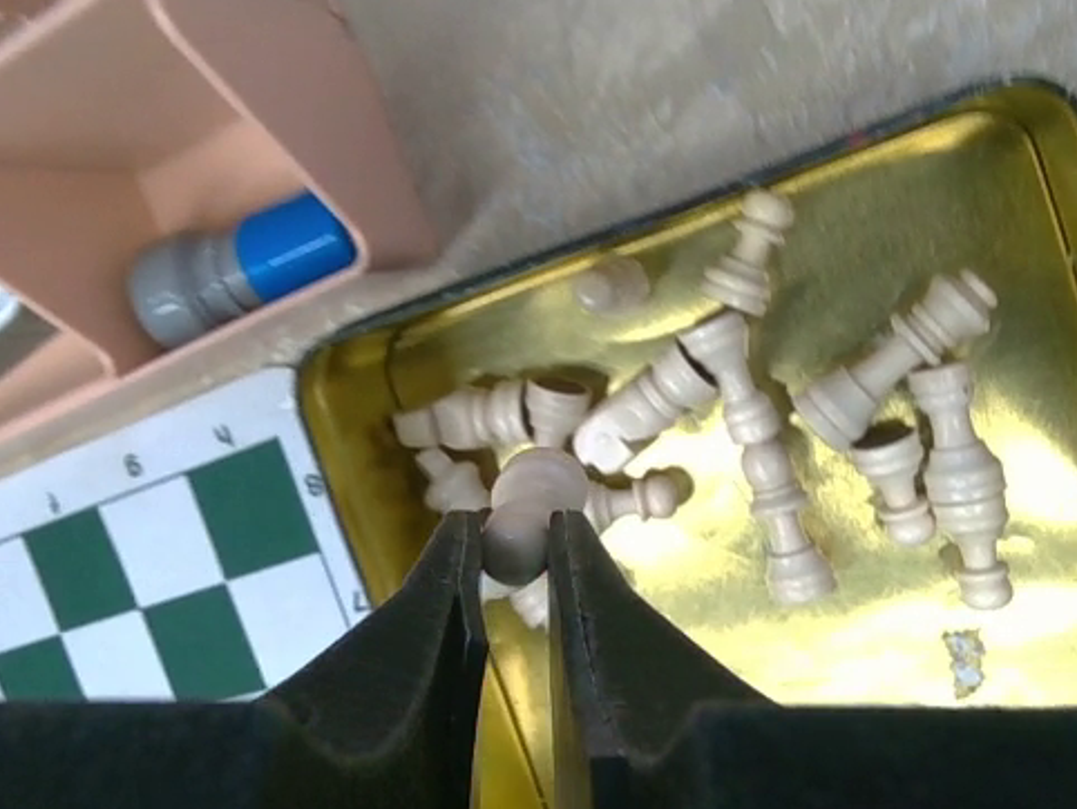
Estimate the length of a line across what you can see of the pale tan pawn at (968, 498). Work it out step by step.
True size ≈ 5.6 cm
Endpoints: (942, 367), (990, 606)
Apparent size = √((990 − 942)² + (606 − 367)²) = 244 px
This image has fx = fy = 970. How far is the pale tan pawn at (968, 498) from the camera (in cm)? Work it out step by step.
Distance from the camera = focal length × true size ÷ apparent size = 970 × 5.6 ÷ 244 = 22.3 cm
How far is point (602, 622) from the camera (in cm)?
9.8
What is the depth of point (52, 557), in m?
0.326
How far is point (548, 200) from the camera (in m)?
0.253
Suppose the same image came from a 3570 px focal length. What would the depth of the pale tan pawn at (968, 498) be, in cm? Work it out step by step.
Distance from the camera = focal length × true size ÷ apparent size = 3570 × 5.6 ÷ 244 = 81.9 cm
